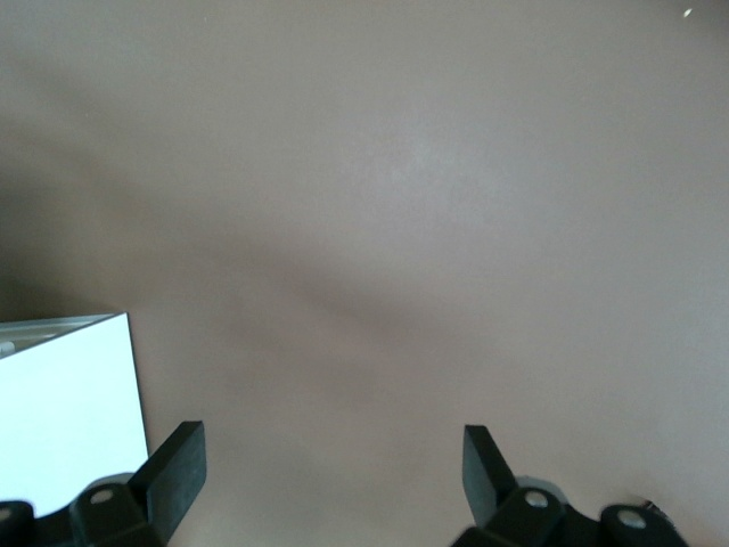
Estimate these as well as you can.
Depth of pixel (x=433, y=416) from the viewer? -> Pixel (x=433, y=416) lies at roughly 510 mm from the camera.
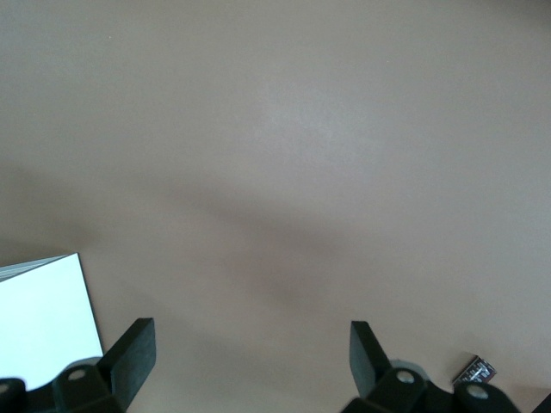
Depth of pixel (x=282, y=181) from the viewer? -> Pixel (x=282, y=181) lies at roughly 495 mm from the camera.
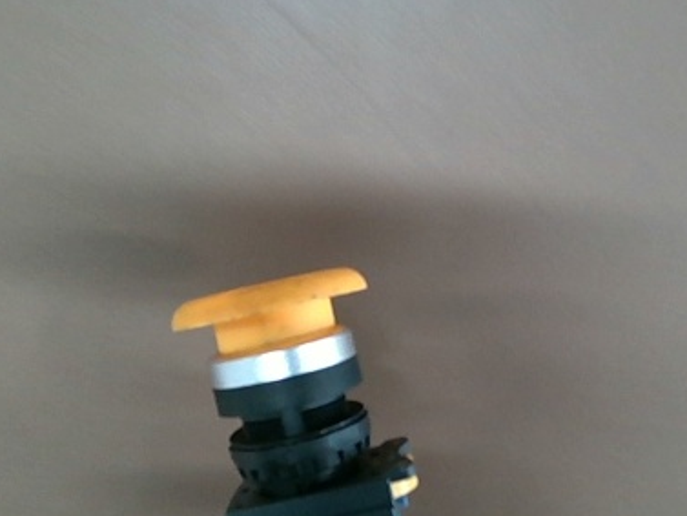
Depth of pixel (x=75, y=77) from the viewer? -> Pixel (x=75, y=77) lies at roughly 184 mm from the camera.
